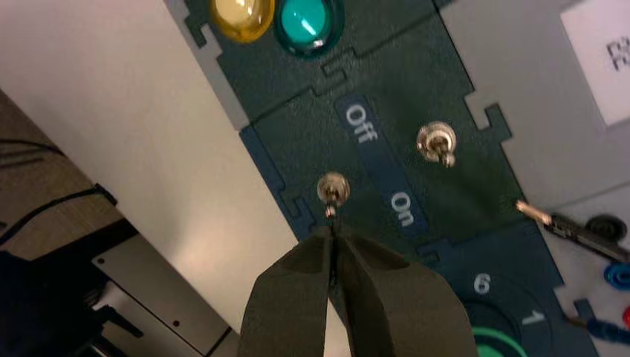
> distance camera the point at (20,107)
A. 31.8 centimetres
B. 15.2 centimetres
A
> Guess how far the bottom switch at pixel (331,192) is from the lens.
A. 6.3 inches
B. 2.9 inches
A
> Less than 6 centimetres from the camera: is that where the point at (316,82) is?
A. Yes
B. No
B
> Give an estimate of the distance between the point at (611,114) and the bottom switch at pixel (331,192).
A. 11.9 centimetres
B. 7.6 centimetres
A
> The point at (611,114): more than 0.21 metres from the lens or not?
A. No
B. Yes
A
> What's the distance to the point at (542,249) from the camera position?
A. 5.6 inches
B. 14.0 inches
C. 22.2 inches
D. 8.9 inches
A
